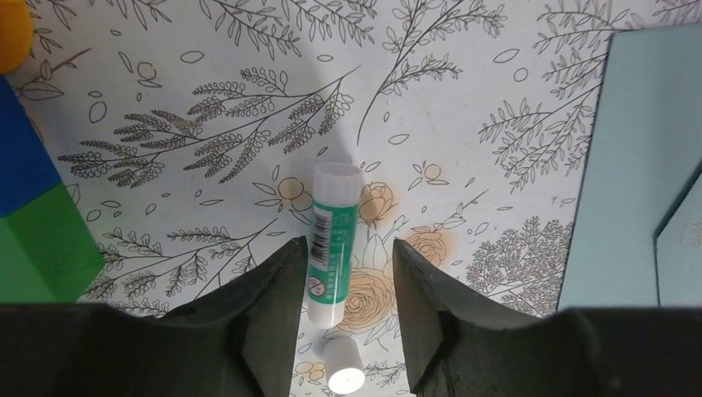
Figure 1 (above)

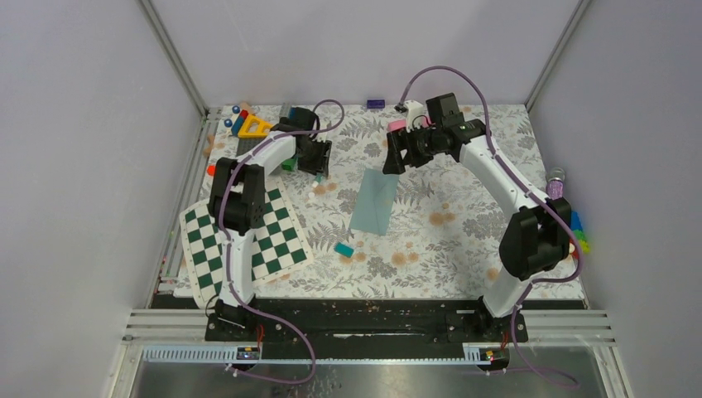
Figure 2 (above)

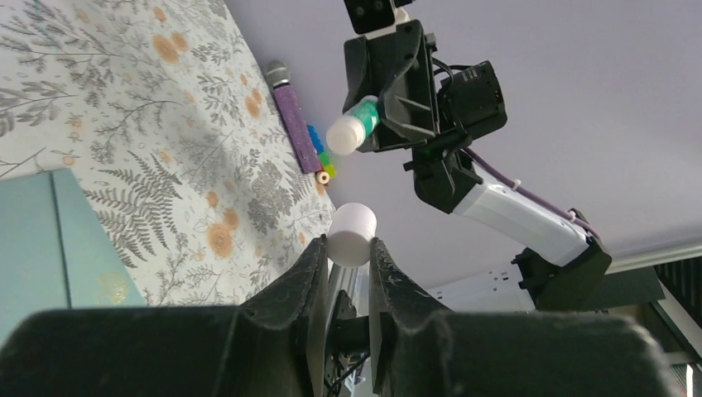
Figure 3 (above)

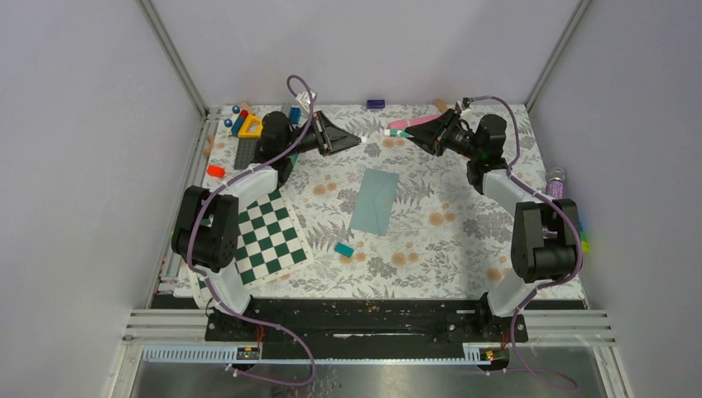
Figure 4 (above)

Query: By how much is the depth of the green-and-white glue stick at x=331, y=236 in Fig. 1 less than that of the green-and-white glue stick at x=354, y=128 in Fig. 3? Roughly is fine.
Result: 2 in
